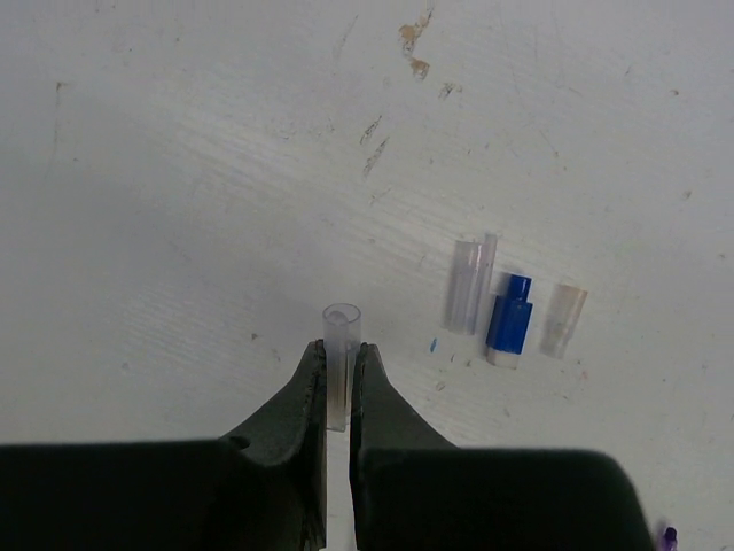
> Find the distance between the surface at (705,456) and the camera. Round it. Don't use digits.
Twenty-two centimetres
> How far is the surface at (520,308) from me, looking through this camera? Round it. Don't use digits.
Nineteen centimetres
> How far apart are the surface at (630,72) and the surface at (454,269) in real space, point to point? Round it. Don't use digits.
Eleven centimetres
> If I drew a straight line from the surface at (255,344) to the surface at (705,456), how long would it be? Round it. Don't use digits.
Twenty-two centimetres
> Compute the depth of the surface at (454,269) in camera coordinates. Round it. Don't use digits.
Twenty centimetres
